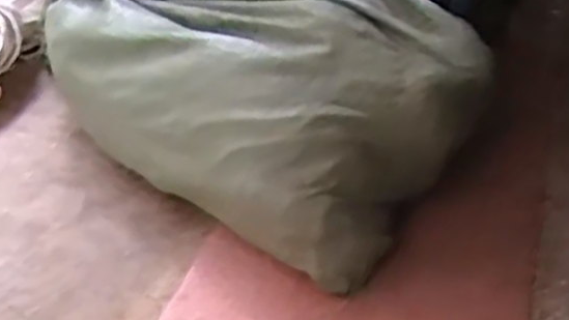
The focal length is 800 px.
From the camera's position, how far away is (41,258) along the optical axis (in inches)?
46.90

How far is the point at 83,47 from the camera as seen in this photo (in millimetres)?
1304

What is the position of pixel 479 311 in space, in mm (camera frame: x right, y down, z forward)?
(298, 232, 1215)

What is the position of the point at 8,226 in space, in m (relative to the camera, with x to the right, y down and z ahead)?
(-0.421, 0.101, 1.258)

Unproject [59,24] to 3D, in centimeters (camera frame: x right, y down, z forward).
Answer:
(-37.3, -22.6, 135.2)

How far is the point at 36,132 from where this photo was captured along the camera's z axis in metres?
1.479

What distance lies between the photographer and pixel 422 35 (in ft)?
3.926

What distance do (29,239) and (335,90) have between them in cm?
52.9

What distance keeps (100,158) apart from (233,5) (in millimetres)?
367

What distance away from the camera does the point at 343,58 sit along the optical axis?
1.142 m

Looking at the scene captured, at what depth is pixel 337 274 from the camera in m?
1.174

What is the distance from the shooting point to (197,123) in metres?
1.190

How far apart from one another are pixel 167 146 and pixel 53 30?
327 millimetres

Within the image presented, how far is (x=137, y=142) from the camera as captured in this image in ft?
4.142

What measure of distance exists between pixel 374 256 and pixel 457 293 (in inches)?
5.69

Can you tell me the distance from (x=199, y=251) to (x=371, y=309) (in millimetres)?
301

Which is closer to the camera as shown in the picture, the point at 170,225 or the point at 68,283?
the point at 68,283

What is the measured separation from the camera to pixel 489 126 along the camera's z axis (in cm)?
130.0

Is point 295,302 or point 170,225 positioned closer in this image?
point 295,302

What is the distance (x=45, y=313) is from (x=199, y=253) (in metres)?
0.246

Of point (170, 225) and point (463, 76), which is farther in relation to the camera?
point (170, 225)
